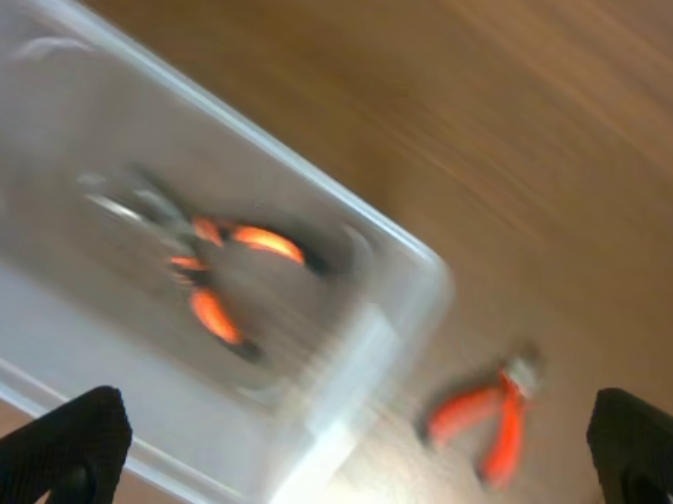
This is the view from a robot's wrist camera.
Suppose you stand behind the camera facing the same way. Which shoulder, left or right, is the container seen at (37, 303) closer to?
Answer: left
Turn this picture through a full turn: is the container seen at (37, 303) then on the right or left of it?
Answer: left
